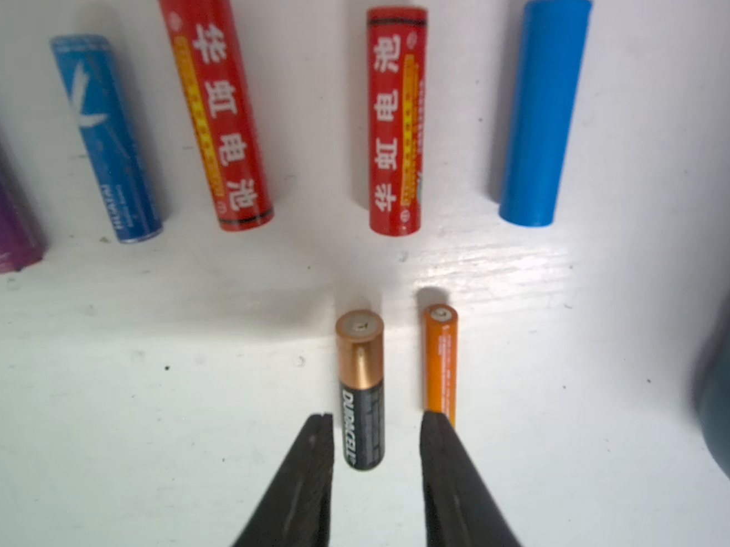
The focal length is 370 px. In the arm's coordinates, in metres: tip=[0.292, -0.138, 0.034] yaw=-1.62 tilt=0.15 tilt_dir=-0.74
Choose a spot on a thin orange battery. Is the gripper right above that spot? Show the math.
Thin orange battery: at (440, 358)
Spot straight below the gripper: (378, 390)
Gap right in the picture ≈ 0.019 m
Gap up in the picture ≈ 0.007 m
Picture right, in the arm's axes = (cos(yaw), sin(yaw)) = (cos(-1.62), sin(-1.62)) = (-0.049, -0.999)
Picture up, in the arm's axes = (-sin(yaw), cos(yaw)) = (0.999, -0.049)
Move = gap right × picture right + gap up × picture up = 0.019 × (-0.049, -0.999) + 0.007 × (0.999, -0.049) = (0.006, -0.019) m
Target = tip + move = (0.292, -0.138) + (0.006, -0.019) = (0.298, -0.157) m
Length of the move = √(0.006² + (-0.019)²) = 0.01992 m
Lined up (within 0.02 m)? 0.01992 < 0.02, so yes
